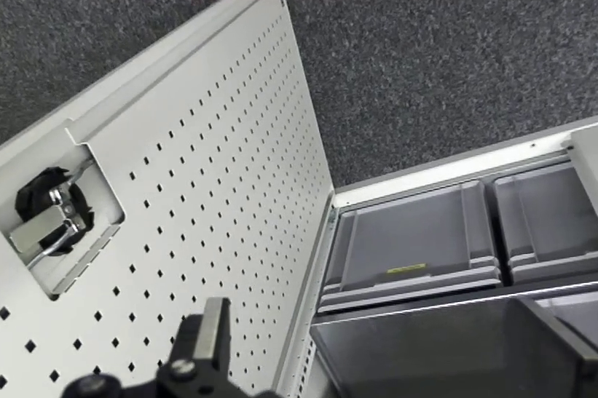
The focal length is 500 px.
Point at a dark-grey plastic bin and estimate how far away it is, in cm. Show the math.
Pixel: (413, 242)
Edges: (331, 257), (491, 232)
Span in the image = sqrt((491 - 331)^2 + (257 - 232)^2) = 162 px
Physical span: about 38.9 cm
Distance = focal length * physical span / span in the image = 500 * 38.9 / 162 = 120.1 cm
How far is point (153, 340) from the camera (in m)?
0.58
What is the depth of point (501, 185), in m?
1.28
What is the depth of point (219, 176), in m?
0.79
